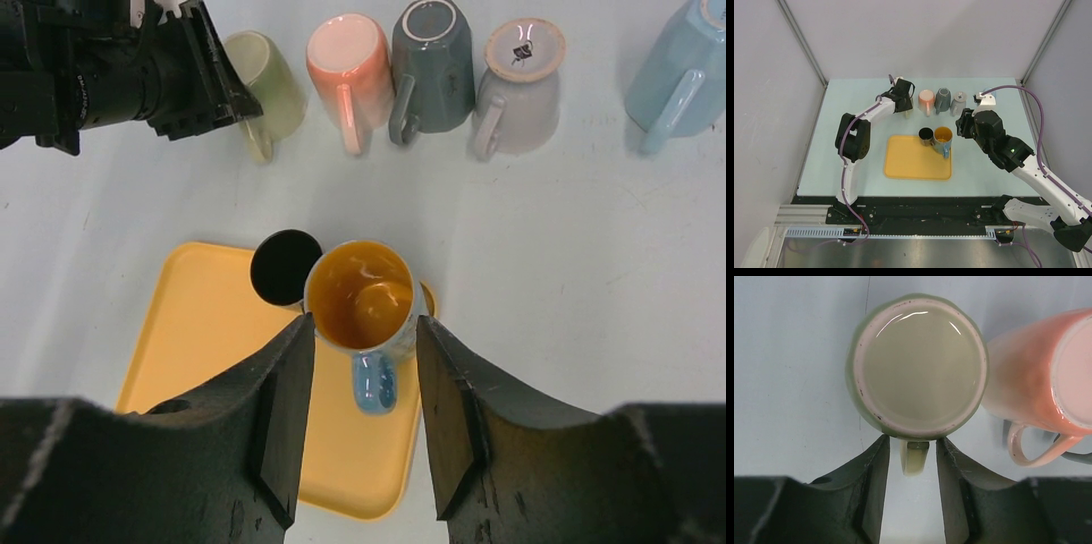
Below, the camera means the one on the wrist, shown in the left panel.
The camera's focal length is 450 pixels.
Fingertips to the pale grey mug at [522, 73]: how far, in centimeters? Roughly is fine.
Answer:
32 centimeters
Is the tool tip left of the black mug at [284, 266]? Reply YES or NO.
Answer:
NO
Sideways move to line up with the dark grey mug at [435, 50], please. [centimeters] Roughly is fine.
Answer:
Right 6 centimeters
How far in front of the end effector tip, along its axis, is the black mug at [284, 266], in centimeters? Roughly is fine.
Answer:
18 centimeters
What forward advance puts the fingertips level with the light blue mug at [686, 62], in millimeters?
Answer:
271 millimeters
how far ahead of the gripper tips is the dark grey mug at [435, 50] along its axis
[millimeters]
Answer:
310 millimeters
